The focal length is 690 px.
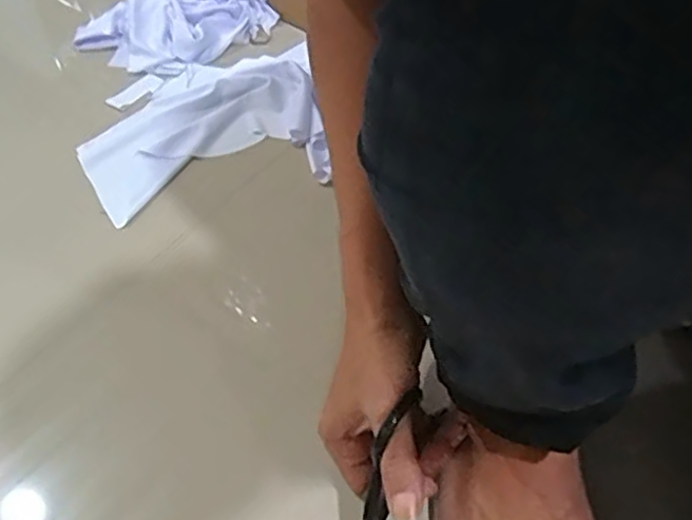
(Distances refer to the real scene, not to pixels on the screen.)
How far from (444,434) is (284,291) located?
0.250 meters

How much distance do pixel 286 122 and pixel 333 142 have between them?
0.297 meters

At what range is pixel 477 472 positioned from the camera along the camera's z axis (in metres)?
0.472

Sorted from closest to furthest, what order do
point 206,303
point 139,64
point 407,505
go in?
point 407,505 < point 206,303 < point 139,64

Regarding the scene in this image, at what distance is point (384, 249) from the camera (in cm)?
46.7

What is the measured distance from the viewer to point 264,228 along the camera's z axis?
68.7 cm

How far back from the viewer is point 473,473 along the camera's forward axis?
1.560 ft

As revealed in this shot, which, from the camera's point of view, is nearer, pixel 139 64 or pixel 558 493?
pixel 558 493

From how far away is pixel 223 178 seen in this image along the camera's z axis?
2.336 feet

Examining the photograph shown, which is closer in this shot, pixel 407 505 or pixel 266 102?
pixel 407 505

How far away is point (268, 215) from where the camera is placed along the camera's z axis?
27.22 inches

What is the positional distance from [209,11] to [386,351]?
1.910ft

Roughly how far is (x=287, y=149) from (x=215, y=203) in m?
0.100

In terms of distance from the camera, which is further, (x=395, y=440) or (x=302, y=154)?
(x=302, y=154)

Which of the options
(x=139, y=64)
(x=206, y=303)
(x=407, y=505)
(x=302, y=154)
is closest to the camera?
(x=407, y=505)

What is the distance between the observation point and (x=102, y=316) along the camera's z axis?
0.619 meters

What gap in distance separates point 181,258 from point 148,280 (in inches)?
1.51

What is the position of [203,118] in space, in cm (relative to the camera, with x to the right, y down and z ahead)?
(-16.0, -15.8, 75.7)

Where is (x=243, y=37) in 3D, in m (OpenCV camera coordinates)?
(-0.129, -0.278, 0.848)

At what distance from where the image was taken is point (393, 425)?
1.393ft

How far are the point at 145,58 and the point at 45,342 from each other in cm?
39.3

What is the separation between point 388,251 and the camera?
467 mm

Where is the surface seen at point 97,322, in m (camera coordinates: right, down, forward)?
(-0.228, 0.057, 0.617)
